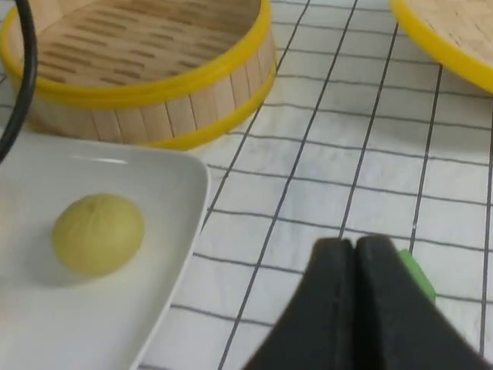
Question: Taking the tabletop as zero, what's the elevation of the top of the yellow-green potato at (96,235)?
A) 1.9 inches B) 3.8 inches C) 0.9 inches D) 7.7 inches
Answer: A

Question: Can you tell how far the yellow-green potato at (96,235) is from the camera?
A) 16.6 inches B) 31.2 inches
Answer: A

